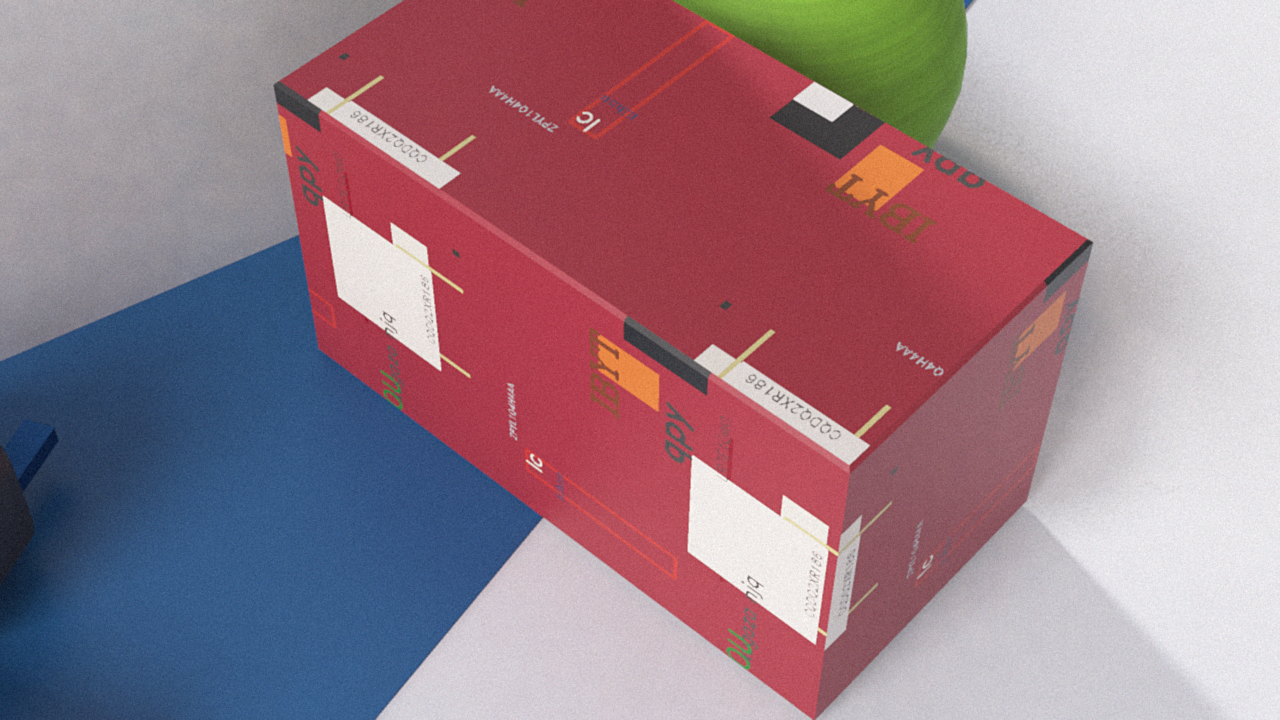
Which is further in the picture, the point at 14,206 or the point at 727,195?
the point at 14,206

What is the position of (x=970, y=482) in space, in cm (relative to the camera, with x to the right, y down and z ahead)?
(5.7, 2.1, 34.6)

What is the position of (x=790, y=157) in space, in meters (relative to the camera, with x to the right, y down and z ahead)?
(0.026, -0.034, 0.339)

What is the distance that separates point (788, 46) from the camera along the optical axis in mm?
379

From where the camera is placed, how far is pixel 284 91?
0.35 metres

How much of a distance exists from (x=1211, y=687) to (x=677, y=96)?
142mm

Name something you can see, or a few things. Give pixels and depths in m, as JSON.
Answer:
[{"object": "box", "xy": [684, 309], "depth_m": 0.316}]

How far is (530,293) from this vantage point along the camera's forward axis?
331mm

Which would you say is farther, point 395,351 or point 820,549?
point 395,351

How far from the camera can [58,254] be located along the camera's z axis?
0.39 m

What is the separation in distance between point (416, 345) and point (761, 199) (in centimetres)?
7.8

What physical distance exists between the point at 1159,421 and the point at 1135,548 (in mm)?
32

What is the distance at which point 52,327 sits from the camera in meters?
0.41

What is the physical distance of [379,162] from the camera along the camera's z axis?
341 mm

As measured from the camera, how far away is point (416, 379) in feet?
1.25

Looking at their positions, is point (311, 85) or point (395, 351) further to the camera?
point (395, 351)

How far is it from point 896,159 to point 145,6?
140mm

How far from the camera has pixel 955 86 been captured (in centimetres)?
40.3
